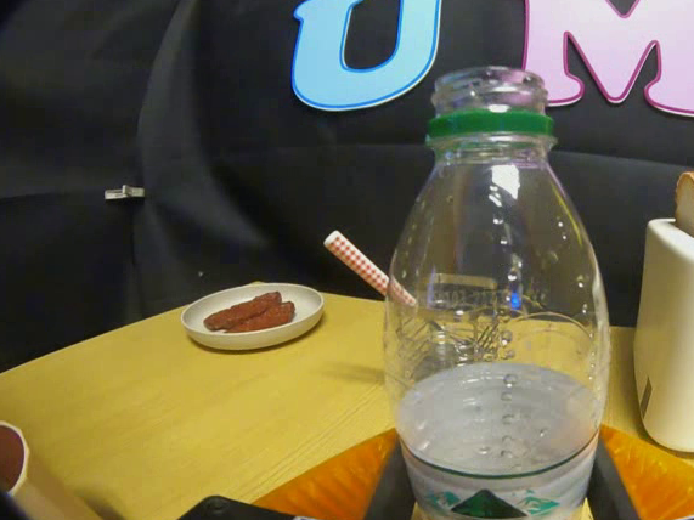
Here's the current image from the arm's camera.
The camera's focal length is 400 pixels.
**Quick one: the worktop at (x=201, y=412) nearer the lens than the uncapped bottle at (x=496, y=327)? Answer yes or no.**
no

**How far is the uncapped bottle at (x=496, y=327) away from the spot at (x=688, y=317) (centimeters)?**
about 16.4 cm

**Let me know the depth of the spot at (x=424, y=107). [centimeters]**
about 55.0 cm

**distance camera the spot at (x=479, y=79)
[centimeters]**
about 9.0 cm

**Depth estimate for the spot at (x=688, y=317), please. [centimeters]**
about 15.5 cm

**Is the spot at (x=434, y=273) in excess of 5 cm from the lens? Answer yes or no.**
yes

